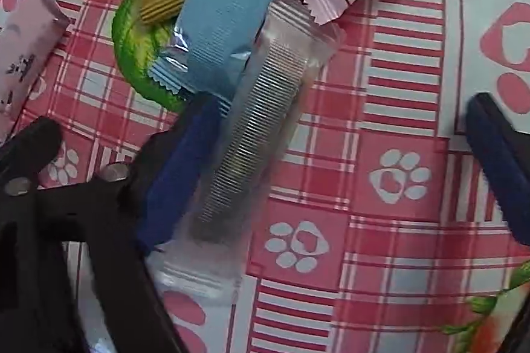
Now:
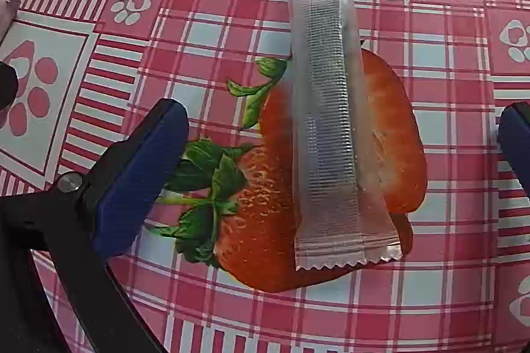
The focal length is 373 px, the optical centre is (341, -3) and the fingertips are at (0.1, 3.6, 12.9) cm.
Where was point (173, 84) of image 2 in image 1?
[378, 335]
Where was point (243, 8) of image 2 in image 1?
[450, 247]
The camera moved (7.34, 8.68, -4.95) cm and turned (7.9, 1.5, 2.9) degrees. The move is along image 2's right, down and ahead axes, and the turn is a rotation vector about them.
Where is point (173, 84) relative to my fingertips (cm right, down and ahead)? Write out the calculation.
Same point in image 1: (378, 335)
Lens distortion: too large to triangulate
Depth by eye: about 11.6 cm
Right of the camera: about -5.7 cm
Down from the camera: about 3.0 cm
Offset = (right, down, depth) - fingertips = (-5.7, 3.0, 11.6) - (0.1, 3.6, 12.9) = (-5.8, -0.6, -1.3) cm
Would closing now pinch that exact spot? no
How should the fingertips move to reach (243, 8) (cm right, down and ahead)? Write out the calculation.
Same point in image 1: (450, 247)
Lens distortion: too large to triangulate
Depth by eye: about 13.4 cm
Right of the camera = (x - centre x) * depth / focal length = (243 - 341) * 13.4 / 373 = -3.5 cm
Down from the camera = (y - centre y) * depth / focal length = (8 - (-3)) * 13.4 / 373 = 0.4 cm
Offset = (right, down, depth) - fingertips = (-3.5, 0.4, 13.4) - (0.1, 3.6, 12.9) = (-3.6, -3.2, 0.5) cm
Would closing now pinch that exact spot? no
